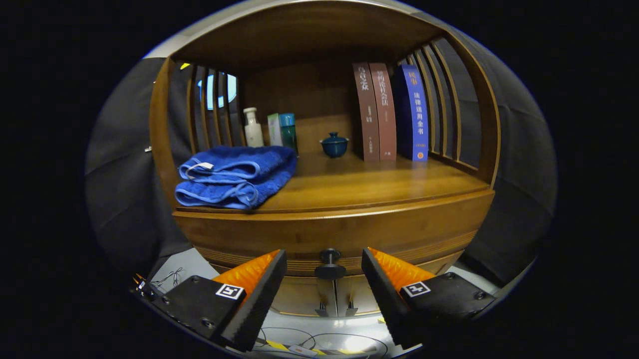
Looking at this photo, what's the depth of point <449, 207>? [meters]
About 0.153m.
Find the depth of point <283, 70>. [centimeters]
It's about 37.7cm away.
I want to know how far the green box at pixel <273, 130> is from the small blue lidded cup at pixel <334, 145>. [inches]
Somewhere around 6.3in.
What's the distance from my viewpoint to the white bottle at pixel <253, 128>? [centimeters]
Roughly 36.1cm.
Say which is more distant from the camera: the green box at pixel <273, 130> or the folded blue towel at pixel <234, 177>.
The green box is the more distant one.
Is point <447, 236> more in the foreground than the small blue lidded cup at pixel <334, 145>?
yes
